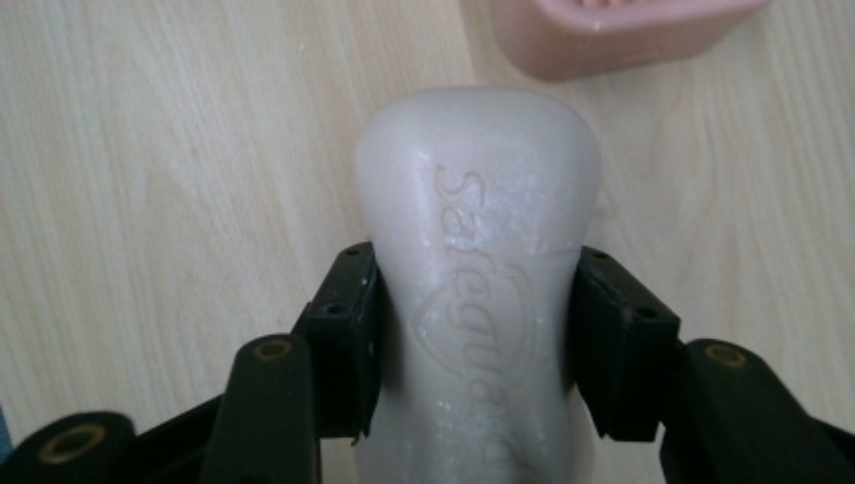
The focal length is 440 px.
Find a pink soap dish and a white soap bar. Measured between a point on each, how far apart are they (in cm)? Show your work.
Pink soap dish: at (567, 39), depth ~ 12.6 cm
White soap bar: at (478, 156), depth ~ 6.7 cm
Offset across the image ~ 5.6 cm
Depth offset = 12.6 - 6.7 = 5.9 cm
Distance = sqrt(offset across the image**2 + depth offset**2) = sqrt(5.6**2 + 5.9**2) = 8.1 cm
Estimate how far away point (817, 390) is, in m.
0.16
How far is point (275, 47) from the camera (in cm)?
15.0
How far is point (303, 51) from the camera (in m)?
0.15
